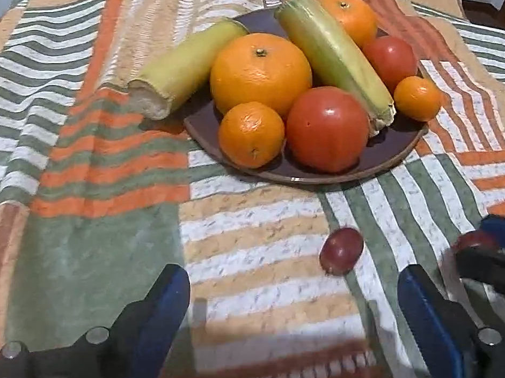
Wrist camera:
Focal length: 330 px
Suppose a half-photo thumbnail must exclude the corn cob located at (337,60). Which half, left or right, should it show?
left
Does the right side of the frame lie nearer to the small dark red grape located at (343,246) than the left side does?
yes
